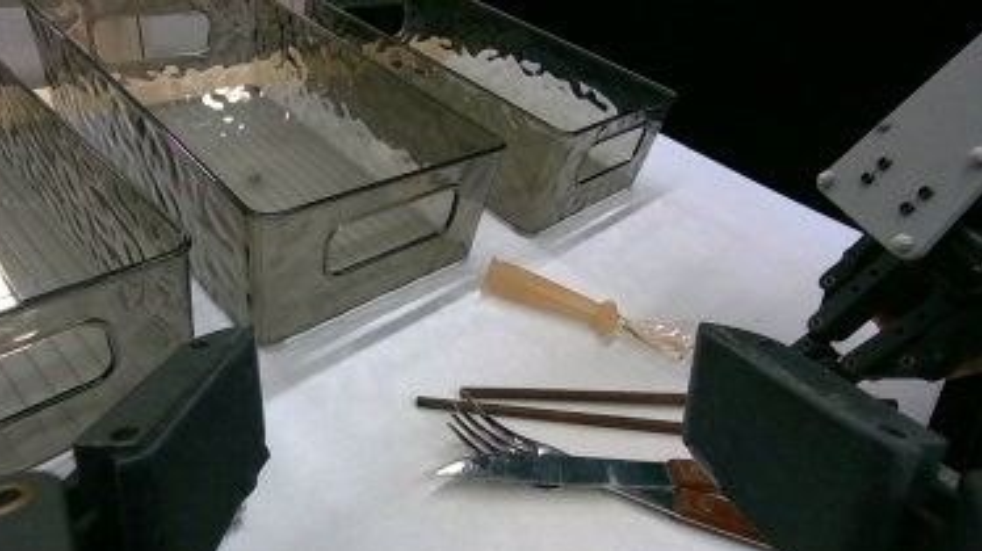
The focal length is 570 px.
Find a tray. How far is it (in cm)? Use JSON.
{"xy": [321, 171], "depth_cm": 38.9}
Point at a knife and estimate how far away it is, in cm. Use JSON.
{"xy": [673, 486], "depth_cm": 24.5}
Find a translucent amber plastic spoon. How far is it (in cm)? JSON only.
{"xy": [513, 282], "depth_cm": 32.3}
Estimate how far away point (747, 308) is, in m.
0.370
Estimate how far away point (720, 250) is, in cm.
41.8
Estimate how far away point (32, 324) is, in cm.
16.9
